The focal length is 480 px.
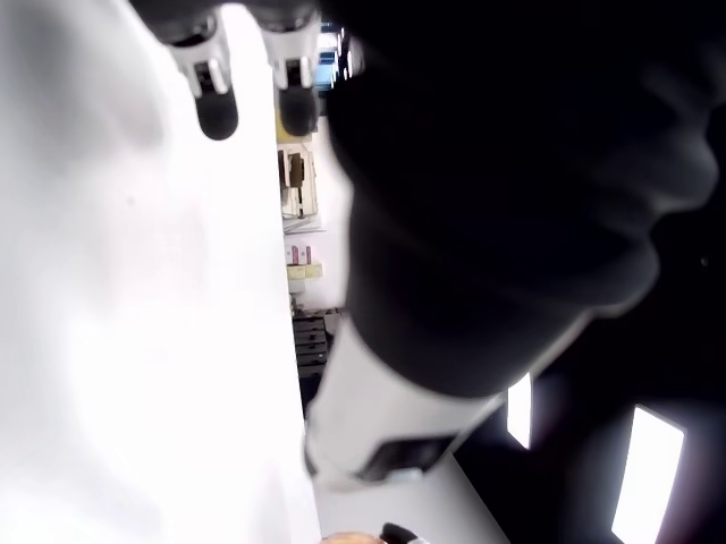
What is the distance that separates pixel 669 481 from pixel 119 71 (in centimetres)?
195.1

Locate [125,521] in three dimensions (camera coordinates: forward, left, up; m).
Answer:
(0.064, 0.041, -0.042)

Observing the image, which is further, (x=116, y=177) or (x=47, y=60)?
(x=116, y=177)

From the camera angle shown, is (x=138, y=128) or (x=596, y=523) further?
(x=596, y=523)

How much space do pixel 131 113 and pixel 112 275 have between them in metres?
0.033

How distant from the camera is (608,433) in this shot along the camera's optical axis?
183.1 cm

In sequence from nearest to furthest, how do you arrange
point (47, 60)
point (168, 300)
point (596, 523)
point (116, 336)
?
point (47, 60)
point (116, 336)
point (168, 300)
point (596, 523)

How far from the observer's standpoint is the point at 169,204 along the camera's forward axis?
0.351 feet

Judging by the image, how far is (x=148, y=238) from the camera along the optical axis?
91 millimetres

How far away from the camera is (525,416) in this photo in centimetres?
203.6

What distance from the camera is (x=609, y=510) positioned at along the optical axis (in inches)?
68.51

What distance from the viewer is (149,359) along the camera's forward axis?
0.089m

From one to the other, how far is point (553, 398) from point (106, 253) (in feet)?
7.416

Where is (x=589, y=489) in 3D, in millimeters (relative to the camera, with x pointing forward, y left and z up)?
(1838, -1067, -975)

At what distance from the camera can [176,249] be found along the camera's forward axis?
11.3 centimetres

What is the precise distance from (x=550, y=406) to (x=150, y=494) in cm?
224.6

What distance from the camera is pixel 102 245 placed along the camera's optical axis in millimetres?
69

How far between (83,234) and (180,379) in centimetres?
5.7

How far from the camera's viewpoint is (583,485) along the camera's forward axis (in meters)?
1.862

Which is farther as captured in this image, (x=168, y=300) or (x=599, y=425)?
(x=599, y=425)

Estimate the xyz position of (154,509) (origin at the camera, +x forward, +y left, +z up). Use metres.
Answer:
(0.079, 0.041, -0.046)

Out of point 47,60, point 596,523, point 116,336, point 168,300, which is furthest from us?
point 596,523
